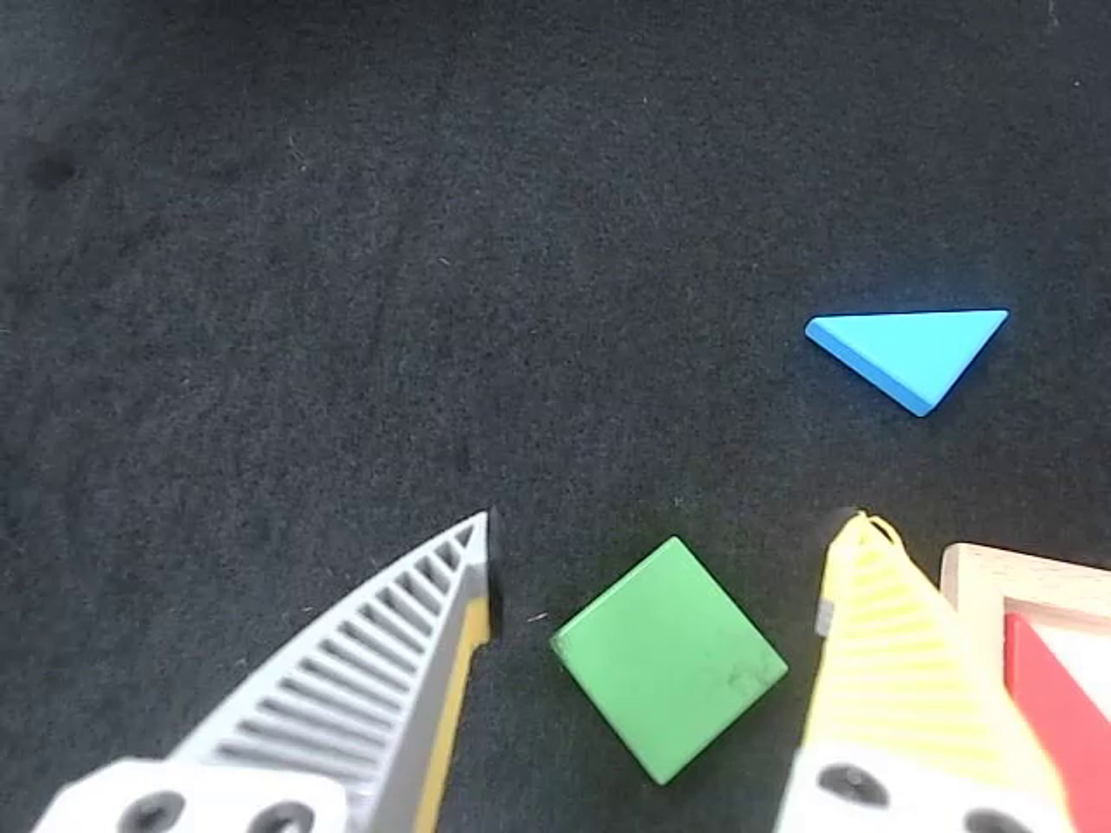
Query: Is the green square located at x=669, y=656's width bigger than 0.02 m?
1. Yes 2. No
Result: 1
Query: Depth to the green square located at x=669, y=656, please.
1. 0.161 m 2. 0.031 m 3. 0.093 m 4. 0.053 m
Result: 1
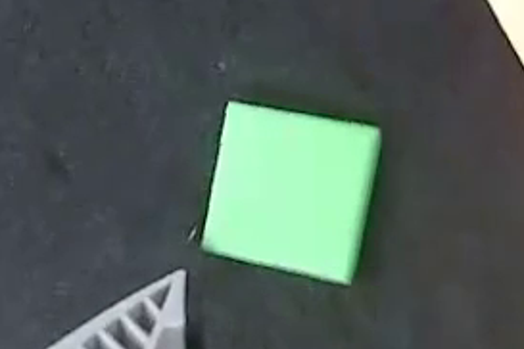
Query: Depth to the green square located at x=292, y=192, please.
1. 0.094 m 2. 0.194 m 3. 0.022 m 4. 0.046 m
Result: 2
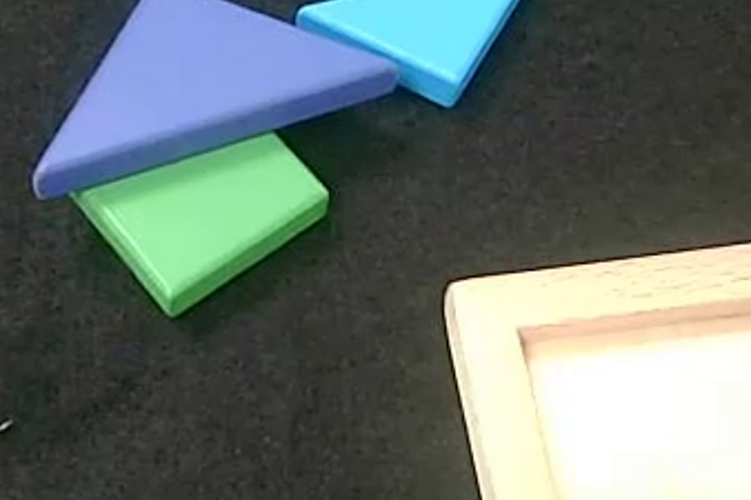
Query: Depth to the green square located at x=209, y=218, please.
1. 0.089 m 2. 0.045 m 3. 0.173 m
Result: 3
